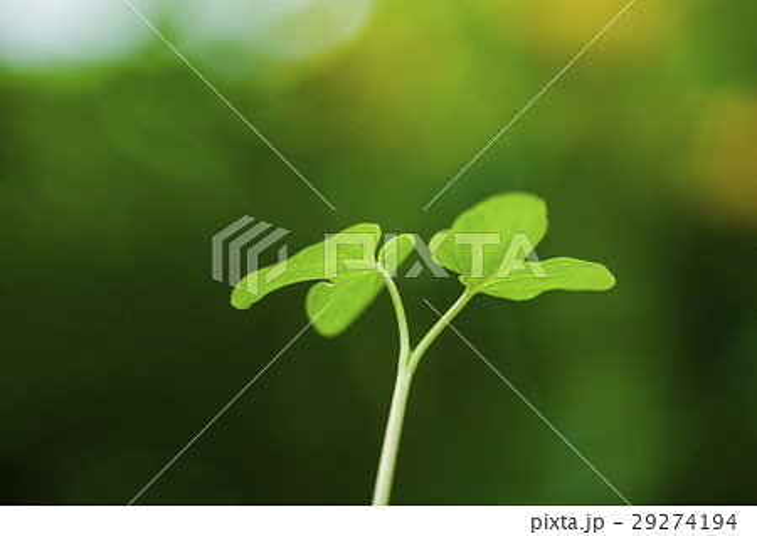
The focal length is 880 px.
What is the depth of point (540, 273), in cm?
12.5
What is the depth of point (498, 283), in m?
0.126
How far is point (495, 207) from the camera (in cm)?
11.4
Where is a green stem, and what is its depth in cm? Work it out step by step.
Position in the image: (404, 390)
Opposite edges: (375, 504), (466, 289)
Apparent size = sqrt((466 - 375)^2 + (504 - 289)^2) = 233 px
True size: about 2.9 cm
Depth = focal length * true size / apparent size = 880 * 2.9 / 233 = 11.0 cm
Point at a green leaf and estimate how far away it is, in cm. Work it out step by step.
Position in the image: (508, 251)
Opposite edges: (436, 234), (613, 284)
Apparent size = sqrt((613 - 436)^2 + (284 - 234)^2) = 184 px
True size: about 2.5 cm
Depth = focal length * true size / apparent size = 880 * 2.5 / 184 = 12.0 cm
